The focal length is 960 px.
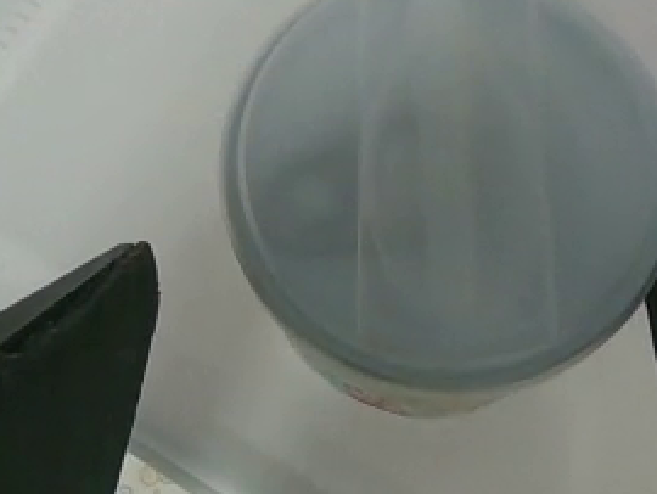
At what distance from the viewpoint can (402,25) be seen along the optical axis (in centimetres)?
14.0

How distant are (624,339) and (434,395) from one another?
0.262 ft

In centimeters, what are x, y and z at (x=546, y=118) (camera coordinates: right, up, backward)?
(3.1, 1.9, -13.5)

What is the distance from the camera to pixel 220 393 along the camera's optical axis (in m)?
0.20

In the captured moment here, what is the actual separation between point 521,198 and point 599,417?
7.8cm

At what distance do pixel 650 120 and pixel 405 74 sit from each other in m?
0.04

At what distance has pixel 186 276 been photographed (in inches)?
8.07

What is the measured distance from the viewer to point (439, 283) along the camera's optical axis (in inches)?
5.18

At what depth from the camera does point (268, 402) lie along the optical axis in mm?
197

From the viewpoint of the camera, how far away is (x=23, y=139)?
21.3cm

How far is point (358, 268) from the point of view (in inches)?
5.23

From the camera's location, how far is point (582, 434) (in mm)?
192

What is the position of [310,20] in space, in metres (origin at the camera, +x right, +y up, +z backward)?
(-0.003, 0.034, -0.142)

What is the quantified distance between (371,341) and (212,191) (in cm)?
8.8

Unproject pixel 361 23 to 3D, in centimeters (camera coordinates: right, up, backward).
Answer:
(0.5, 3.4, -14.1)

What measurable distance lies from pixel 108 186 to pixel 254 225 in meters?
0.08

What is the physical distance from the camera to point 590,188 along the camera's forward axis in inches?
5.20

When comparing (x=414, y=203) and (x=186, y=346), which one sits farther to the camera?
(x=186, y=346)

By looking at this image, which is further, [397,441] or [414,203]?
[397,441]
